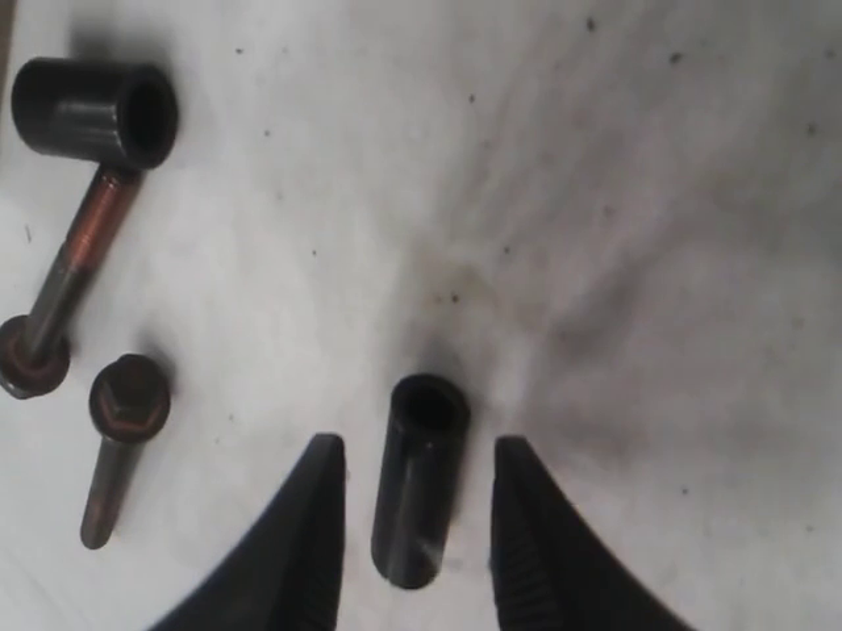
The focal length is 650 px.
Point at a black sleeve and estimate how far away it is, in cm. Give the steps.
Pixel: (419, 481)
Endpoints: (381, 476), (455, 487)
Span in the image = √((455 - 381)² + (487 - 476)²) = 75 px
Real span ≈ 1.6 cm
Distance = focal length · real span / span in the image = 650 · 1.6 / 75 = 13.9 cm
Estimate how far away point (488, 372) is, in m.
0.132
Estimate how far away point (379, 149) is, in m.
0.122
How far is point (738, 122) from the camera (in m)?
0.097
